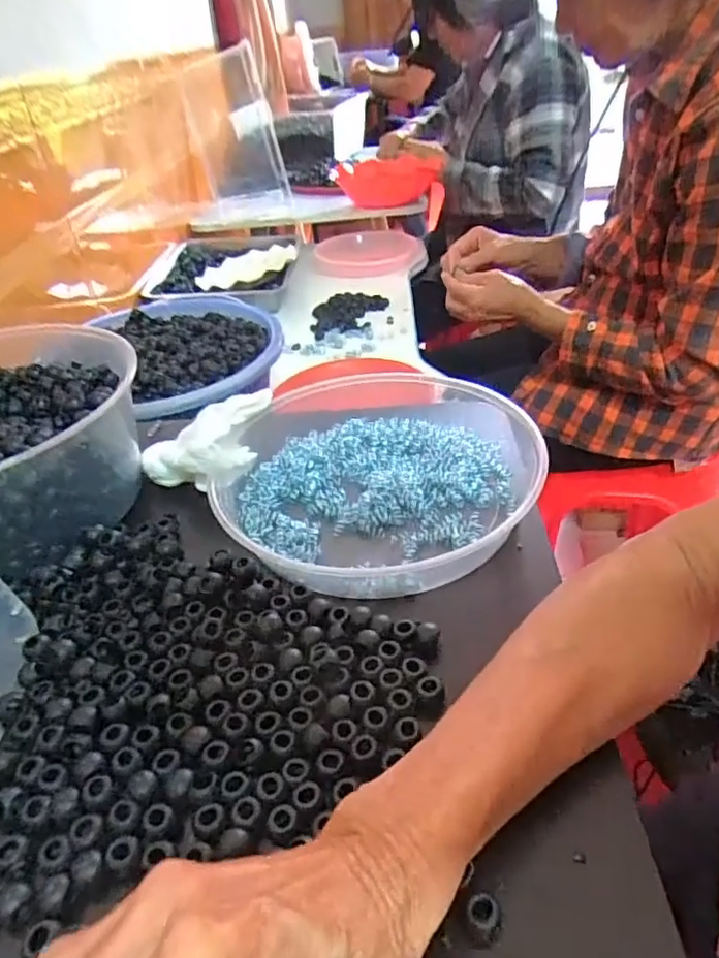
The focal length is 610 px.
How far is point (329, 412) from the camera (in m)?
0.42
